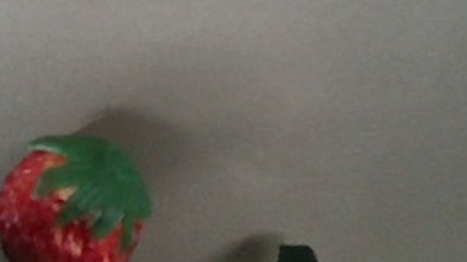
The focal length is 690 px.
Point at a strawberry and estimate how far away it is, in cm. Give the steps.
Pixel: (73, 204)
Edges: (4, 181), (135, 246)
Size in pixels = sqrt((135 - 4)^2 + (246 - 181)^2) = 146 px
True size ≈ 3.0 cm
Distance = focal length * true size / size in pixels = 690 * 3.0 / 146 = 14.2 cm
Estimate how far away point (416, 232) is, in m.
0.159
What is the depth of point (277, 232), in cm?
15.9
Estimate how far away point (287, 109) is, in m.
0.156
